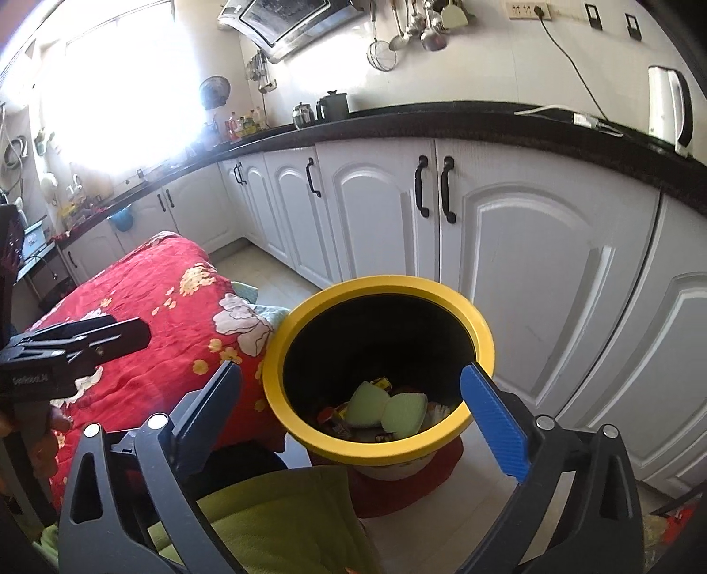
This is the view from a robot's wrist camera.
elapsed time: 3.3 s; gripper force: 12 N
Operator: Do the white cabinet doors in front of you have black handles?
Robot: Yes, they do
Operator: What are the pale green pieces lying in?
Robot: The round container with the yellow rim
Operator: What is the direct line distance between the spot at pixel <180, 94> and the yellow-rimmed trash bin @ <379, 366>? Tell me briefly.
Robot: roughly 2.486 m
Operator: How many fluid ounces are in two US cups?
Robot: 16 fluid ounces
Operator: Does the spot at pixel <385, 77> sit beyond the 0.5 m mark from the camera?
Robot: Yes
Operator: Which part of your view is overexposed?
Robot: The window at the upper left
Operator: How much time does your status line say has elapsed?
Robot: My status line says 3.3 s have elapsed.
